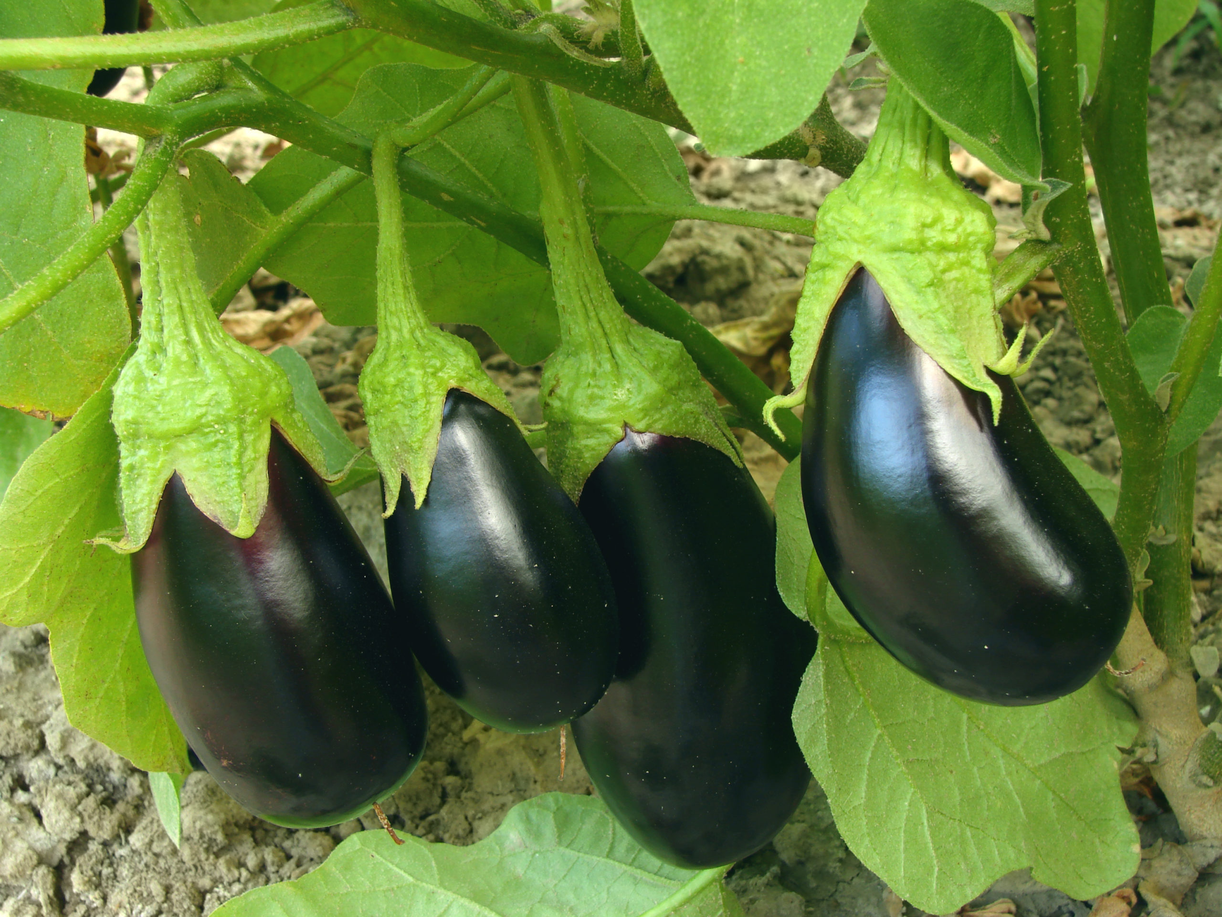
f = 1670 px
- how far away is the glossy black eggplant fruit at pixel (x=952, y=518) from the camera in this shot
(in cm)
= 43
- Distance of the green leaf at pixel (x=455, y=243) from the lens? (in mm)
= 611
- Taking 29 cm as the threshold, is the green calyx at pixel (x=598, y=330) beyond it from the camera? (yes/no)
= Yes.
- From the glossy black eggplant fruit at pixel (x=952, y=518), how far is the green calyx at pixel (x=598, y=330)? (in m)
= 0.13
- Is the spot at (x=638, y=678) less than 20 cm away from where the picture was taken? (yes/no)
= No.
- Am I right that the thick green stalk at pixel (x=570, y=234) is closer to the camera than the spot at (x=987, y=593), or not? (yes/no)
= No.
